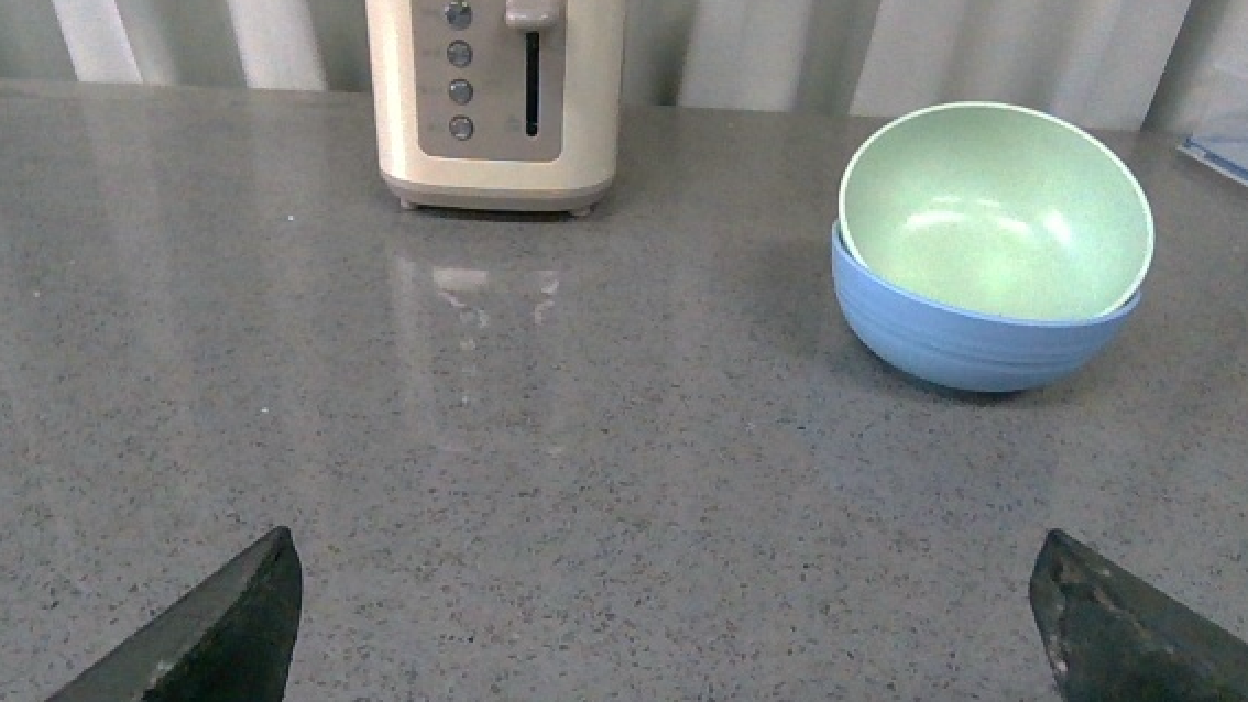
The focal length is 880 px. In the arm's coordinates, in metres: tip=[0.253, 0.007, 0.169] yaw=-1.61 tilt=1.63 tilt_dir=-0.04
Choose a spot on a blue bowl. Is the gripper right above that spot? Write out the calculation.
Blue bowl: pixel (951, 346)
Going straight down, the gripper lands: below the image
Error right in the image ≈ 0.151 m
Error up in the image ≈ 0.249 m
Image right, in the arm's axes = (cos(yaw), sin(yaw)) = (cos(-1.61), sin(-1.61)) = (-0.039, -0.999)
Image up, in the arm's axes = (-sin(yaw), cos(yaw)) = (0.999, -0.039)
Move = error right × image right + error up × image up = 0.151 × (-0.039, -0.999) + 0.249 × (0.999, -0.039) = (0.243, -0.161) m
New position = tip + move = (0.253, 0.007) + (0.243, -0.161) = (0.496, -0.154) m
Distance to move = √(0.243² + (-0.161)²) = 0.291 m
Lined up (within 0.02 m)? 0.291 ≥ 0.02, so no
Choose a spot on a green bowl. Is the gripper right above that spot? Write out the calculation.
Green bowl: pixel (984, 207)
Going straight down, the gripper lands: below the image
Error right in the image ≈ 0.198 m
Error up in the image ≈ 0.344 m
Image right, in the arm's axes = (cos(yaw), sin(yaw)) = (cos(-1.61), sin(-1.61)) = (-0.039, -0.999)
Image up, in the arm's axes = (-sin(yaw), cos(yaw)) = (0.999, -0.039)
Move = error right × image right + error up × image up = 0.198 × (-0.039, -0.999) + 0.344 × (0.999, -0.039) = (0.336, -0.211) m
New position = tip + move = (0.253, 0.007) + (0.336, -0.211) = (0.589, -0.204) m
Distance to move = √(0.336² + (-0.211)²) = 0.397 m
Lined up (within 0.02 m)? 0.397 ≥ 0.02, so no
